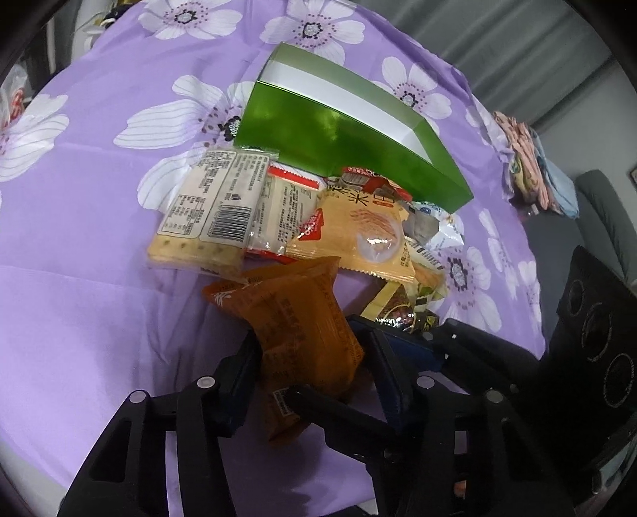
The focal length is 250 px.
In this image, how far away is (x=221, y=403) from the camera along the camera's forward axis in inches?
2.70

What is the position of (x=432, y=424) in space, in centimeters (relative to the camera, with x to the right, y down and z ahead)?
(3.4, 4.4, 5.5)

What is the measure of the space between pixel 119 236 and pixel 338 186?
0.168 metres

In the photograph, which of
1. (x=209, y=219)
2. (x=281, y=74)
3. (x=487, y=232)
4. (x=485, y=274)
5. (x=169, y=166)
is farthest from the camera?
(x=487, y=232)

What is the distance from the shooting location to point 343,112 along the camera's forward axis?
0.336m

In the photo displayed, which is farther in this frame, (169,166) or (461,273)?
(461,273)

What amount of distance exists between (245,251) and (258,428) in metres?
0.096

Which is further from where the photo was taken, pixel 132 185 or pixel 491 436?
pixel 132 185

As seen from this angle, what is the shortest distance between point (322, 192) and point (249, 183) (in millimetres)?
77

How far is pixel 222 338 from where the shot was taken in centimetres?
12.3

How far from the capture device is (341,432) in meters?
0.073

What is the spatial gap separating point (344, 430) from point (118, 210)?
175mm

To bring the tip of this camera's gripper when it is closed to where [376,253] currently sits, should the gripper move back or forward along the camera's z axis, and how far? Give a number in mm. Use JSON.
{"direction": "forward", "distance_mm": 22}

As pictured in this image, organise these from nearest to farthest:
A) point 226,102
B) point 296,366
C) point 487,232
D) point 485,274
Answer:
1. point 296,366
2. point 226,102
3. point 485,274
4. point 487,232

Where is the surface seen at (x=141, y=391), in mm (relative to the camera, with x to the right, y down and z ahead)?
(-63, 43, 64)

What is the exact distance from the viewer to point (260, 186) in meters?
0.152

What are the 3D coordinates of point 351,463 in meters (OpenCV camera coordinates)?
(0.023, 0.123, 0.121)

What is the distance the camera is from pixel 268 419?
0.317 feet

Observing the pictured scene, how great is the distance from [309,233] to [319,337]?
0.255ft

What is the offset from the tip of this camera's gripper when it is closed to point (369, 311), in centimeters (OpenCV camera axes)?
(3.2, -1.1, 1.3)

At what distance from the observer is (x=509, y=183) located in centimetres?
63.0

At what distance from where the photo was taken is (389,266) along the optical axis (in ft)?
0.495

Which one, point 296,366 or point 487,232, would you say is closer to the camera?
point 296,366

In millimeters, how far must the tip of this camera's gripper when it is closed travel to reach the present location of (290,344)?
34

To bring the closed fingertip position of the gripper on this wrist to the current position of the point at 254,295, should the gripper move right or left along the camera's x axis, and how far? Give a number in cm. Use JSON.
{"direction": "left", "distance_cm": 2.7}

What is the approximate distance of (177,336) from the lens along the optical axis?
111mm

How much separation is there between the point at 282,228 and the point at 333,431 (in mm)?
129
